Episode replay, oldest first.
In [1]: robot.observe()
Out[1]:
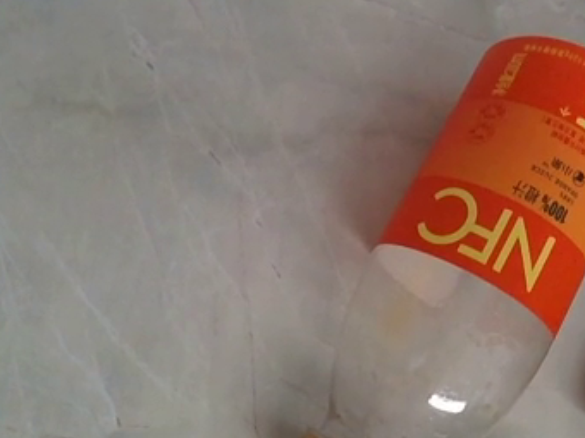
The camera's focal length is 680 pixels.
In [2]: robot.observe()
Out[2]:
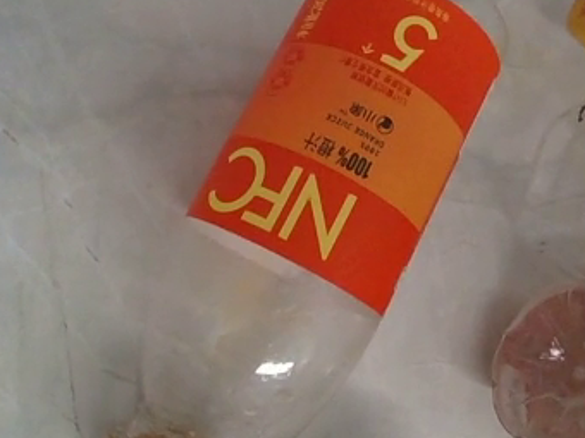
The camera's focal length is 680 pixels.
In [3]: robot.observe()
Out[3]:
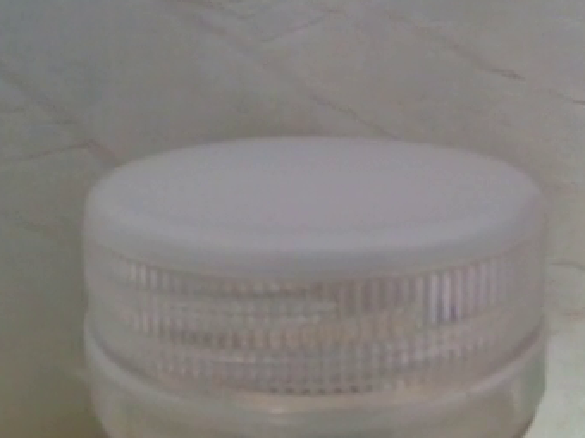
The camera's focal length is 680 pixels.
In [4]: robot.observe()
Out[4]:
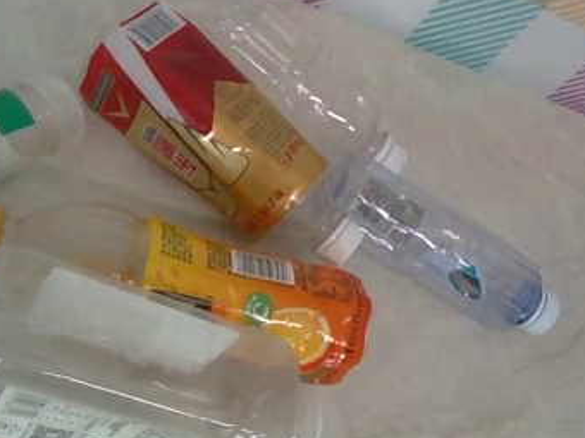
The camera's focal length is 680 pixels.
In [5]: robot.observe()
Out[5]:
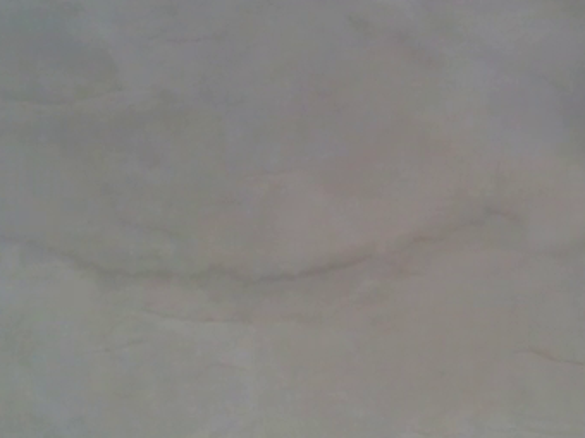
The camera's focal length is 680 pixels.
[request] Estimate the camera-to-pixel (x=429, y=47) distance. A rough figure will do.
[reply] 29 centimetres.
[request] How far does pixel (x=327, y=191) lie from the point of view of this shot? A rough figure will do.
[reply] 25 centimetres.
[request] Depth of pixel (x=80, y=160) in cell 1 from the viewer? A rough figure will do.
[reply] 19 centimetres.
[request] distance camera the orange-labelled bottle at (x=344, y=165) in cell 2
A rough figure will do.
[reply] 16 centimetres.
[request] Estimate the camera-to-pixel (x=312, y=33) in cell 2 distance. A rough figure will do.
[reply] 17 centimetres.
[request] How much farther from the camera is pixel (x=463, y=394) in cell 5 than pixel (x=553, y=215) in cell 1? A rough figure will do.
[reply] 9 centimetres.
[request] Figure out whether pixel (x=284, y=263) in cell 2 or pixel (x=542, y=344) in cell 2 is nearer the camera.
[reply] Pixel (x=284, y=263) in cell 2.
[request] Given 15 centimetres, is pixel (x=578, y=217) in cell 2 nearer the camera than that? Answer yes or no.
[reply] No.
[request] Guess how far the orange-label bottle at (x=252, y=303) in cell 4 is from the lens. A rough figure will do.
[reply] 33 centimetres.
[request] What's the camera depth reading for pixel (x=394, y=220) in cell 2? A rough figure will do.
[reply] 16 centimetres.
